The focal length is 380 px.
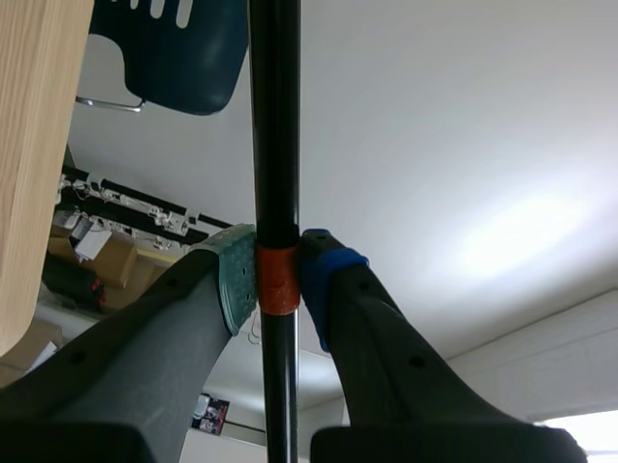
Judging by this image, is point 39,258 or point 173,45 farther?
point 173,45

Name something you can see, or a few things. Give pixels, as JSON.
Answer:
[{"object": "rod", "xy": [274, 146]}]

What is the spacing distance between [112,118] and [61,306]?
135.0 centimetres

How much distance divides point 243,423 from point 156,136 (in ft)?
13.168

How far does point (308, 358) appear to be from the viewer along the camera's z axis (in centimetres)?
262.1

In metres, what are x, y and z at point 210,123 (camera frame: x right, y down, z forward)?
(-0.374, -0.378, 1.354)

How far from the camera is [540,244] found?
160.4 cm

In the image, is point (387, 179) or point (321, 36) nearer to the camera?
point (321, 36)

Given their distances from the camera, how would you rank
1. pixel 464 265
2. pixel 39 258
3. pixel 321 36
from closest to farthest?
pixel 39 258
pixel 321 36
pixel 464 265

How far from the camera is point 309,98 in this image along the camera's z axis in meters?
1.211

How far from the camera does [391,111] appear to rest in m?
1.202

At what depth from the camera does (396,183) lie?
4.773ft

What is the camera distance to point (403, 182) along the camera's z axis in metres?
1.446

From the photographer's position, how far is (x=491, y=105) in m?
1.130

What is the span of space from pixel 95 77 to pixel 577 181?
168.5cm

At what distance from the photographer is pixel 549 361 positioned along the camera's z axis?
6.636ft

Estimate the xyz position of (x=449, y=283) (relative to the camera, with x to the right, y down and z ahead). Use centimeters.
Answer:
(69.7, 28.1, 195.7)

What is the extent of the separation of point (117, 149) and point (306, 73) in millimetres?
881
